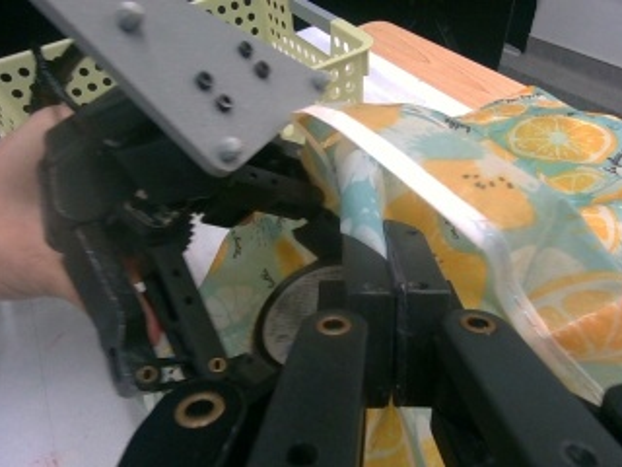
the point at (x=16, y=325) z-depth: 29.2 centimetres
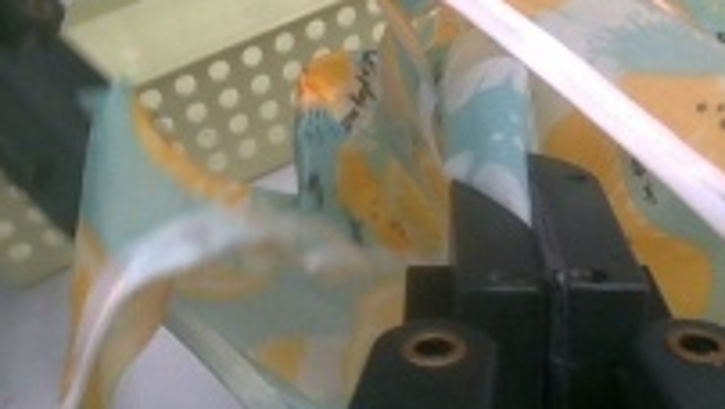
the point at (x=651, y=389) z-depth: 6.6 centimetres
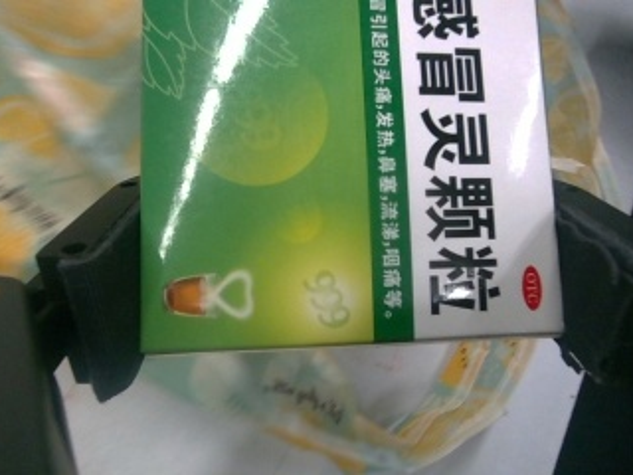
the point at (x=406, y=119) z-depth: 8.9 centimetres
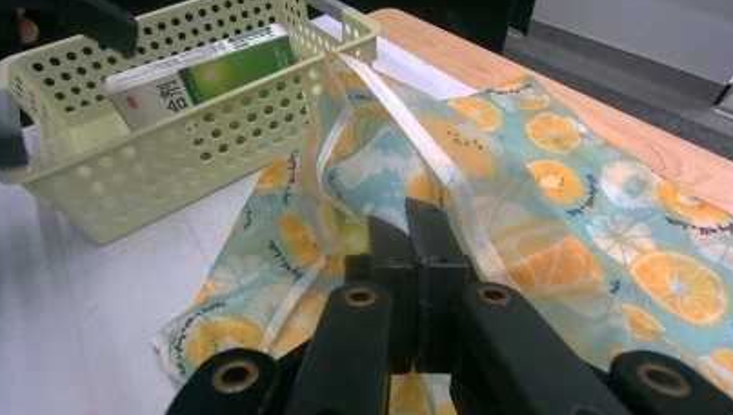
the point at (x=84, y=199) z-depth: 27.0 centimetres
